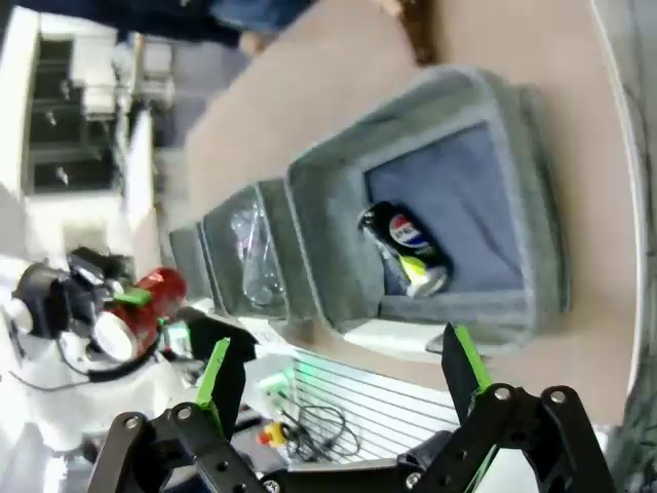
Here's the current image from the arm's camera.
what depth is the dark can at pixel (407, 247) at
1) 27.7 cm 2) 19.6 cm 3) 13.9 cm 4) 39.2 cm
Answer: 4
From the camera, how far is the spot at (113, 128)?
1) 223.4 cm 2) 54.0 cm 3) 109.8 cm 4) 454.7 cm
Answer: 4
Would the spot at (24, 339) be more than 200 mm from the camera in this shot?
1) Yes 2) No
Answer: 1
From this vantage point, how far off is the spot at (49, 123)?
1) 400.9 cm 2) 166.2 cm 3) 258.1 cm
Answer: 1
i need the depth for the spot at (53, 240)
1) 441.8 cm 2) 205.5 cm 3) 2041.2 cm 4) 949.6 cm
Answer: 1
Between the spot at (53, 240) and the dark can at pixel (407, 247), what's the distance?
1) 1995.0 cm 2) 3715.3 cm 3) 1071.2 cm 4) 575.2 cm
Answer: 4
